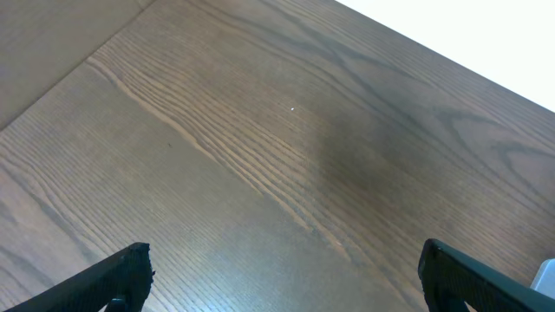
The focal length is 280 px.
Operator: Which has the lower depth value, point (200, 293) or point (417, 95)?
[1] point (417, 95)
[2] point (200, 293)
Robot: 2
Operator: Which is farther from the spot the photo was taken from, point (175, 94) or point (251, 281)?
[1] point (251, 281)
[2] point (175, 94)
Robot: 2
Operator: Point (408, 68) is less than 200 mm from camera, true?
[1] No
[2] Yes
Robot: 1
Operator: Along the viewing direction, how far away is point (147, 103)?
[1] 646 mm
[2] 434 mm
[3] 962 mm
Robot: 2
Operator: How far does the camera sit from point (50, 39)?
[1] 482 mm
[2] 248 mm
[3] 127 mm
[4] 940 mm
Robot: 1
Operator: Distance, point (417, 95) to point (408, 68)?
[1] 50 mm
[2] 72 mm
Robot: 1
